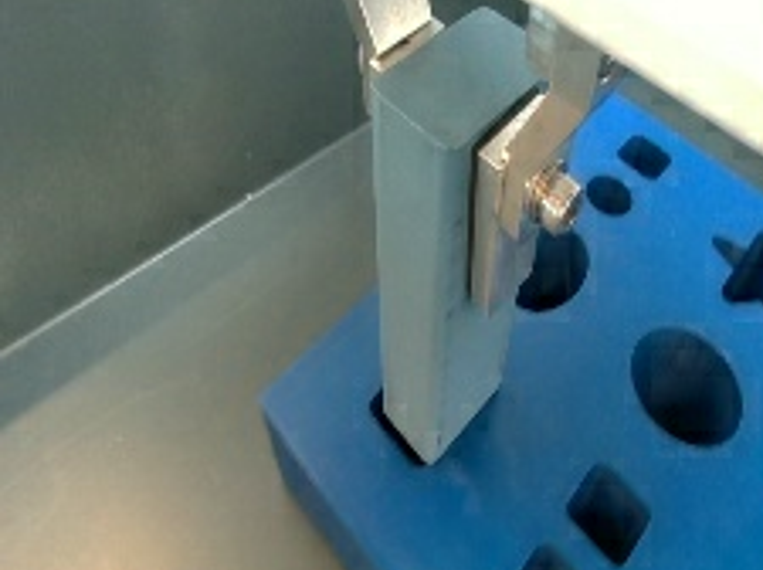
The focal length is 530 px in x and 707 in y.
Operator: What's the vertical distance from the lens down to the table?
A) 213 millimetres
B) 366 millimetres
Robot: A) 213 millimetres
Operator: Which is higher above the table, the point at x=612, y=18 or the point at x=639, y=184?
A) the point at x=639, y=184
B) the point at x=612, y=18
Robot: B) the point at x=612, y=18
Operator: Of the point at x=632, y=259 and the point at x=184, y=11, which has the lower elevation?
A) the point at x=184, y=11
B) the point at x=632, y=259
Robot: B) the point at x=632, y=259
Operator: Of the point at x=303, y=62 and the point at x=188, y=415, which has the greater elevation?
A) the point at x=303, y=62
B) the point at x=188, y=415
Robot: A) the point at x=303, y=62
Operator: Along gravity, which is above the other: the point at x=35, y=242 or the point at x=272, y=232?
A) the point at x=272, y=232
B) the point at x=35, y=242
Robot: B) the point at x=35, y=242
